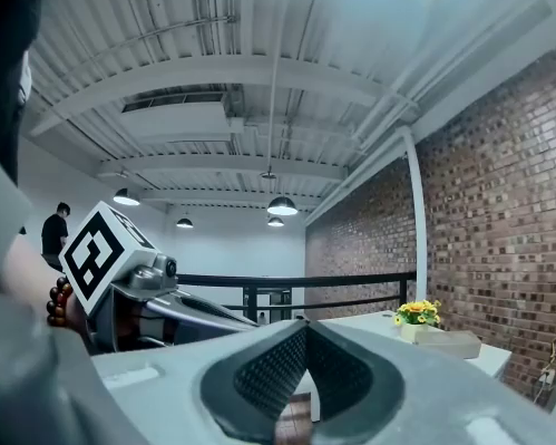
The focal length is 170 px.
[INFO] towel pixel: not found
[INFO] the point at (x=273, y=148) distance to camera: 2.8 metres
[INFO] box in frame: Y
